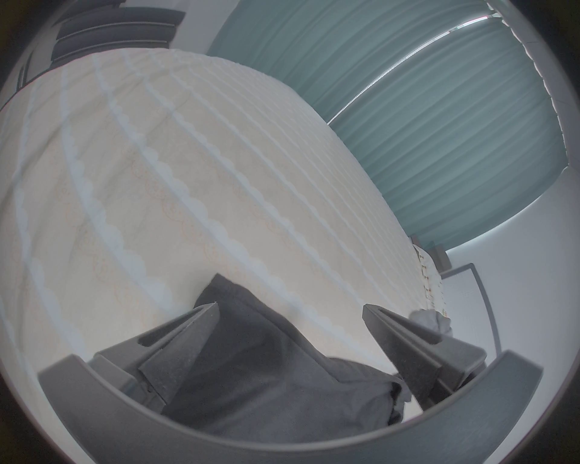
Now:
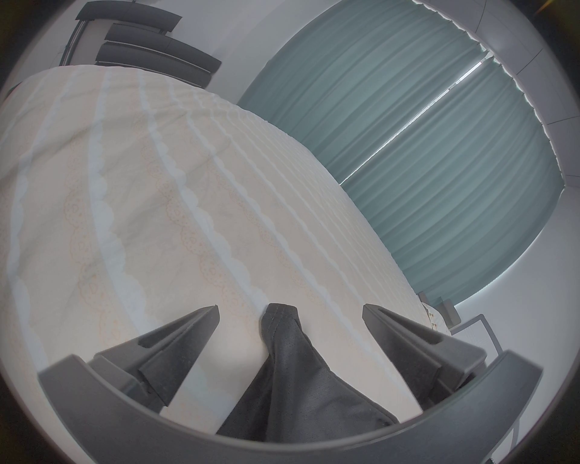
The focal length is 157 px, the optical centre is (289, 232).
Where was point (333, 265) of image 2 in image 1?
[303, 200]
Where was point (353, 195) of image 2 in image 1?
[344, 134]
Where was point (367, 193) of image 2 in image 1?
[359, 131]
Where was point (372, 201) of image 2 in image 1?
[364, 140]
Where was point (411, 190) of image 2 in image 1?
[406, 129]
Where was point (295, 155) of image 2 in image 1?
[272, 94]
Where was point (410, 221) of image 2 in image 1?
[404, 162]
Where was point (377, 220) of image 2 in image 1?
[369, 159]
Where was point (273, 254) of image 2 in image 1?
[232, 190]
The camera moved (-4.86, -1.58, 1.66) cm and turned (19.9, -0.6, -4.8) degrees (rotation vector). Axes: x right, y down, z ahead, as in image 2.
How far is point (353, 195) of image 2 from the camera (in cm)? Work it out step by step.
Same point in image 1: (344, 134)
Lens distortion: too large to triangulate
Depth ≈ 128.0 cm
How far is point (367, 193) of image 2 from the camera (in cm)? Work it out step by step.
Same point in image 1: (359, 131)
Lens distortion: too large to triangulate
Depth ≈ 122.3 cm
